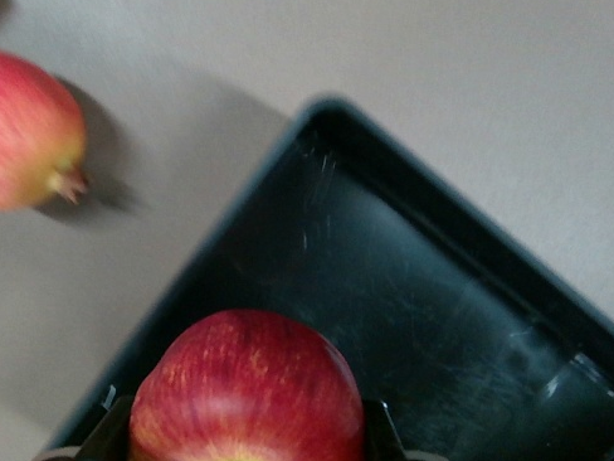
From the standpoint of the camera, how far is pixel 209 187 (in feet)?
0.937

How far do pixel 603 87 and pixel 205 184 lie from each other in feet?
0.772

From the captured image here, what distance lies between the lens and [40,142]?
217 mm

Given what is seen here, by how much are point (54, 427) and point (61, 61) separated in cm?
23.0

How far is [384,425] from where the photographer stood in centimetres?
13.7

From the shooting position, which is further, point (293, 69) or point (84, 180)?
point (293, 69)

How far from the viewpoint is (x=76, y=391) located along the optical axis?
0.304 meters

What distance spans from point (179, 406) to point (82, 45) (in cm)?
22.7

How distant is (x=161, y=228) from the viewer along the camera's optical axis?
28.8cm

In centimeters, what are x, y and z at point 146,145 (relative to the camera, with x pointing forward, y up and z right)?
(27.9, 4.9, -9.3)

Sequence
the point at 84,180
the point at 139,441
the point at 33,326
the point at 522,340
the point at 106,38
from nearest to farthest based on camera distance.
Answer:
1. the point at 139,441
2. the point at 84,180
3. the point at 106,38
4. the point at 33,326
5. the point at 522,340

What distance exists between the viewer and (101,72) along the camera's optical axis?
271 millimetres

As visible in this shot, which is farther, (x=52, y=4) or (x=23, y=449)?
(x=23, y=449)

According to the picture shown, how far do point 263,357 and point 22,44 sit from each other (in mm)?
244

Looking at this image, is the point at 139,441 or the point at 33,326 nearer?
the point at 139,441

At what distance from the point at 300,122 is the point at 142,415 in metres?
0.114

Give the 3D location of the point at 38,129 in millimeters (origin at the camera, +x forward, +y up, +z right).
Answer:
(215, 46, -122)

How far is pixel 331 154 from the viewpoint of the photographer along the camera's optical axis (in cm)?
28.6

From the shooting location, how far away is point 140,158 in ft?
0.919

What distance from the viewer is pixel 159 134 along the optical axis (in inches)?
10.96

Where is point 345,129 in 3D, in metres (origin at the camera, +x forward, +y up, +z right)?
(0.217, 0.044, 0.016)

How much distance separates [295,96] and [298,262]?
0.097 meters

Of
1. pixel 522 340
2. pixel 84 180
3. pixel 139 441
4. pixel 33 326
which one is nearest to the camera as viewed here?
pixel 139 441
